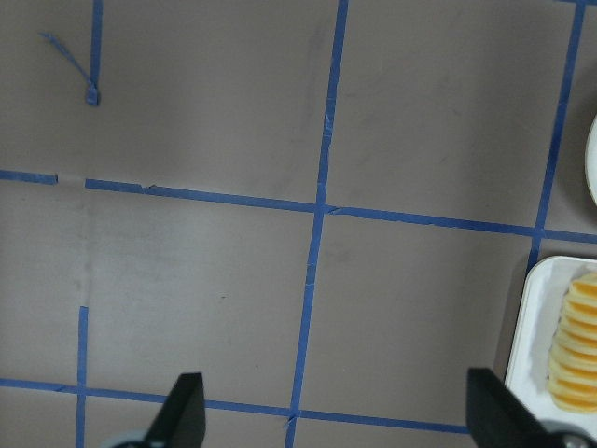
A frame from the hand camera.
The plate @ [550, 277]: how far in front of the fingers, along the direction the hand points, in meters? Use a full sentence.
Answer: Depth-wise, along the approach, the plate @ [550, 277] lies in front of the fingers by 0.310 m.
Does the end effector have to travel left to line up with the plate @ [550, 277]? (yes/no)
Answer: no
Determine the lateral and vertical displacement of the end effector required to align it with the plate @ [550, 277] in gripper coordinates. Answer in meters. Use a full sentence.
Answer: The gripper should go 0.257 m to the right and 0.031 m down.
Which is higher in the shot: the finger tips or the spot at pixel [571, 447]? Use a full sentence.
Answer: The finger tips are higher in the shot.
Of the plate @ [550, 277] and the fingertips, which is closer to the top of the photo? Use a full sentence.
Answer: The plate @ [550, 277] is nearer the top of the photo than the fingertips.
